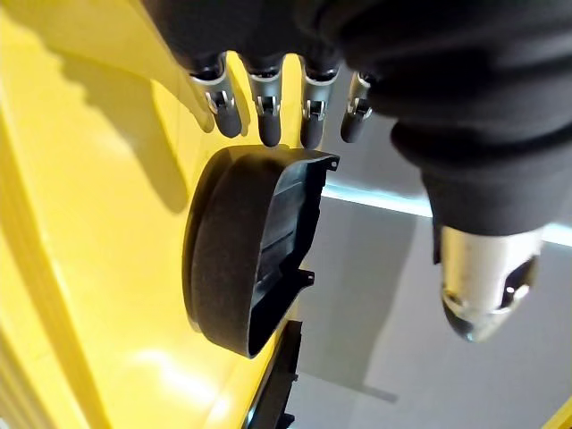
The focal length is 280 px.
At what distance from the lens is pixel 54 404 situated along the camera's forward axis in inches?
4.29

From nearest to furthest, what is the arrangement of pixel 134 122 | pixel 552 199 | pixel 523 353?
pixel 552 199 < pixel 134 122 < pixel 523 353

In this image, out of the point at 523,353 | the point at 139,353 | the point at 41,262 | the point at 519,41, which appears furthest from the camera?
the point at 523,353

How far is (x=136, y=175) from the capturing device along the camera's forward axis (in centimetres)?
12.4

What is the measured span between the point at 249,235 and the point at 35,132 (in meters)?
0.093

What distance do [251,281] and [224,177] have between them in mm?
64

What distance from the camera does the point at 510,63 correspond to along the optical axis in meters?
0.043

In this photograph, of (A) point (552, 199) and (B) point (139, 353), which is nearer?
(A) point (552, 199)

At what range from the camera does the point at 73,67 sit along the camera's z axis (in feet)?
0.289

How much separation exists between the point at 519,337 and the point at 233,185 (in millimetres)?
980

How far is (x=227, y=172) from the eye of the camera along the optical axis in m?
0.169

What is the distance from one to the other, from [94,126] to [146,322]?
103 mm

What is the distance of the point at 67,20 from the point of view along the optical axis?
8.3 cm

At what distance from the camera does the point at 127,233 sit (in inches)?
5.00

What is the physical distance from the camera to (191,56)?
82 mm

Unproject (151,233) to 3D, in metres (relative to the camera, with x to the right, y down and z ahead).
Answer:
(-0.070, 0.001, 0.140)

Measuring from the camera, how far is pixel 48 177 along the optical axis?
8.9cm

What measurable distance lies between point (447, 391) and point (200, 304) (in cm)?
105.3

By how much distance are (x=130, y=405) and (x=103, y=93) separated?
0.159m

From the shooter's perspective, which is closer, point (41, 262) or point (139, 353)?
point (41, 262)

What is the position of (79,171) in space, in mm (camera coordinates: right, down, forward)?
(-74, -21, 99)

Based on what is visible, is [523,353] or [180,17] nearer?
[180,17]

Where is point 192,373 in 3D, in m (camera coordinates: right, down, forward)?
(-0.079, 0.113, 0.224)
